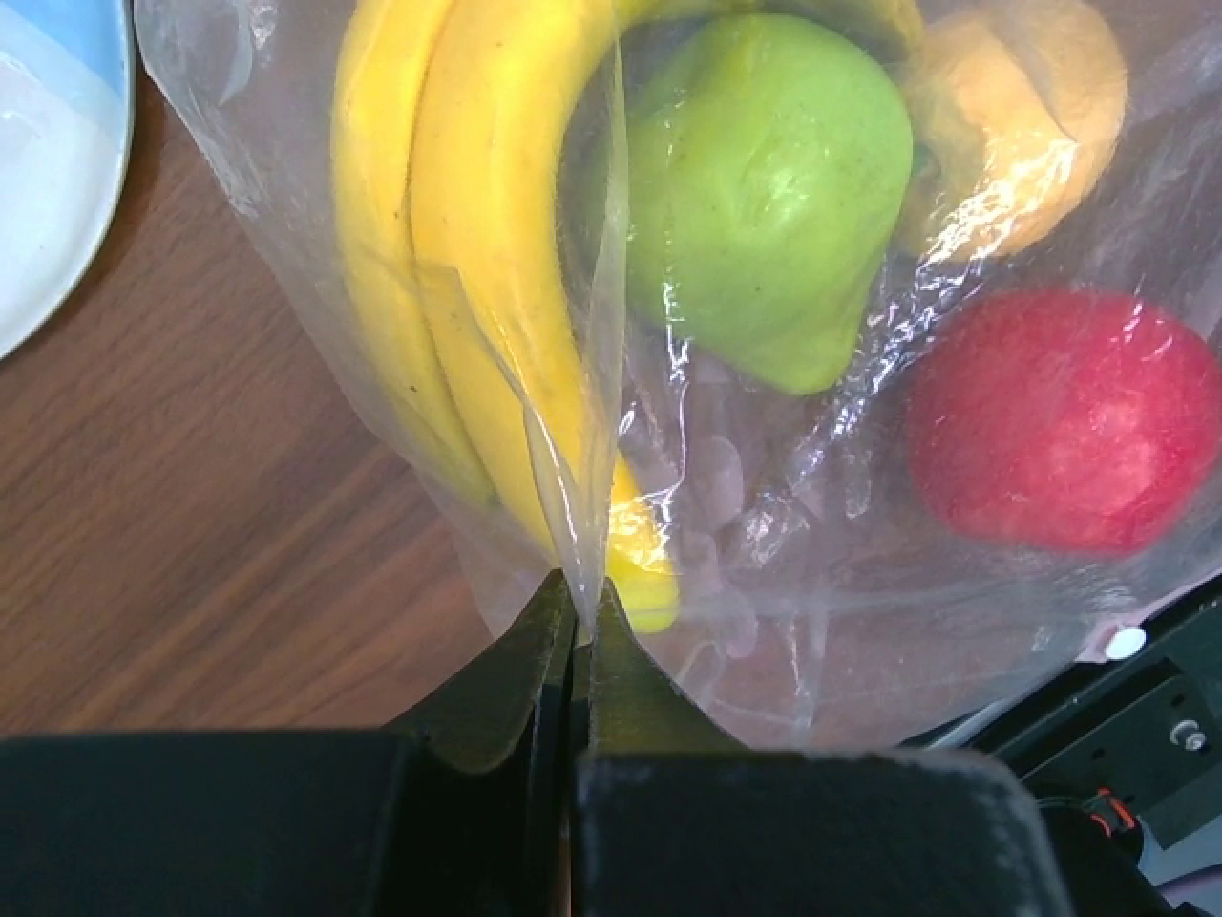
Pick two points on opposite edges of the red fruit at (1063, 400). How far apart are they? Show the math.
Actual size ≈ 7.3 cm
Edges: (1063, 287), (1063, 551)
Size in pixels = 551 - 287 = 264 px
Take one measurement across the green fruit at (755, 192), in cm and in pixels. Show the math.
Actual size ≈ 6.0 cm
Edges: (630, 151), (889, 237)
Size in pixels = √((889 - 630)² + (237 - 151)²) = 273 px
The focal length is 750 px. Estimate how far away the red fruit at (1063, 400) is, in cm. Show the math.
Distance from the camera = focal length × actual size / size in pixels = 750 × 7.3 / 264 = 20.7 cm
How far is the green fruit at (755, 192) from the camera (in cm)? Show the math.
Distance from the camera = focal length × actual size / size in pixels = 750 × 6.0 / 273 = 16.5 cm
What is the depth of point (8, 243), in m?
0.180
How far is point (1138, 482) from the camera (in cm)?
19.2
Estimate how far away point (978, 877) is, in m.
0.031
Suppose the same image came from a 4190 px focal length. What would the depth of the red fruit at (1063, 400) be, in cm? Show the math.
Distance from the camera = focal length × actual size / size in pixels = 4190 × 7.3 / 264 = 115.9 cm
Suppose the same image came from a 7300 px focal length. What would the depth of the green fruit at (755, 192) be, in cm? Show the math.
Distance from the camera = focal length × actual size / size in pixels = 7300 × 6.0 / 273 = 160.4 cm
